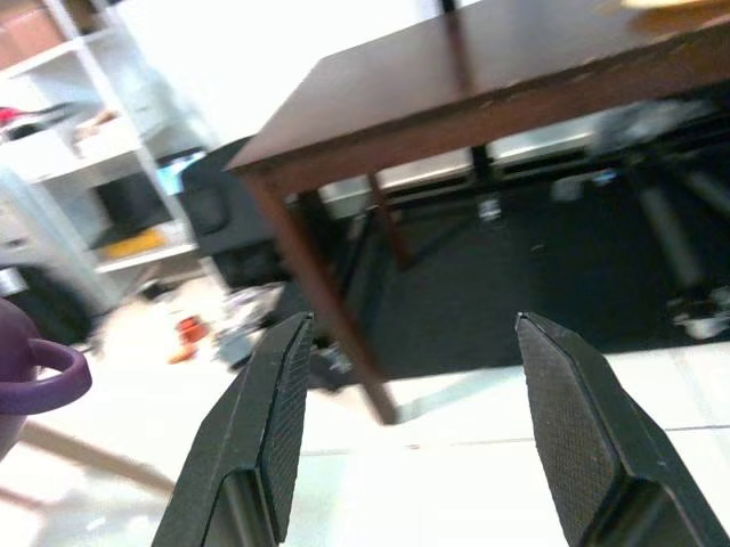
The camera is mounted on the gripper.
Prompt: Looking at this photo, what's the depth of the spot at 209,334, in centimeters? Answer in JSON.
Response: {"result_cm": 154.5}

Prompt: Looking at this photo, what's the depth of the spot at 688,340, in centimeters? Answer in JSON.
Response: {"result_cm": 95.2}

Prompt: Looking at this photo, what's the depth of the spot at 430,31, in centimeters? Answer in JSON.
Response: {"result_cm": 95.0}

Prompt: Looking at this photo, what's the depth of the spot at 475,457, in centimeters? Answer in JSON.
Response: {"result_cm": 90.5}

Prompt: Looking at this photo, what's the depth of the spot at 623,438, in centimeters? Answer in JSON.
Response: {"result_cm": 6.9}

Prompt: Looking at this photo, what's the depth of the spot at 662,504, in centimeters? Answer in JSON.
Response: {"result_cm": 6.4}

